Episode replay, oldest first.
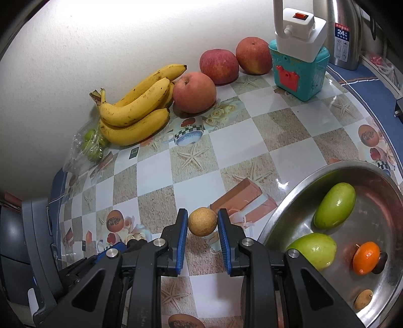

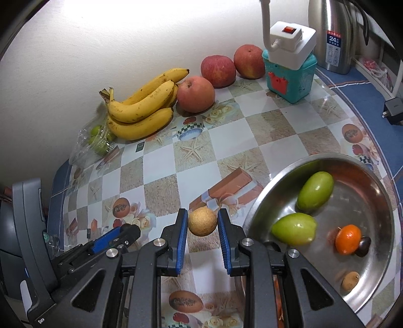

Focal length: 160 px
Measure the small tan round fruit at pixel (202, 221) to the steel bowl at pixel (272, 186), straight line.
0.09 metres
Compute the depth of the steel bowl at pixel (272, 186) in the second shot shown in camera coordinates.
0.16 metres
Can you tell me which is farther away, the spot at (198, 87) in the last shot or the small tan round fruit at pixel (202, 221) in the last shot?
the spot at (198, 87) in the last shot
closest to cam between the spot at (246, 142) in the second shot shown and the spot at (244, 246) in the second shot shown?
the spot at (244, 246) in the second shot shown
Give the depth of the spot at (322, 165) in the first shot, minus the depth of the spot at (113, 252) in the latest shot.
0.08 metres
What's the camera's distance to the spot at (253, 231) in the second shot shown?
0.15 metres
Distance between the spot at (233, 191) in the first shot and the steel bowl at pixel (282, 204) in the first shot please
0.07 metres
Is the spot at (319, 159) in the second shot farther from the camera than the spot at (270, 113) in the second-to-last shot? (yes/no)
no
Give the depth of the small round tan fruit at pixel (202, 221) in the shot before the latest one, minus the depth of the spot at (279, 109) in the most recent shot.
-0.11 metres
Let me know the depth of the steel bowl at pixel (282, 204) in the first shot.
0.12 metres
